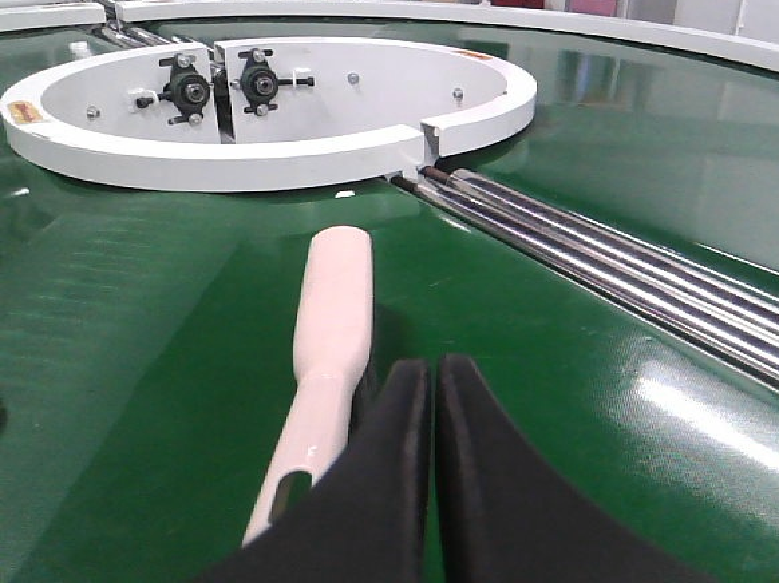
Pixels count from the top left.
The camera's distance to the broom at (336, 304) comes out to 33.6 cm.
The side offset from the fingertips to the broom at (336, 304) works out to 4.5 cm to the left.
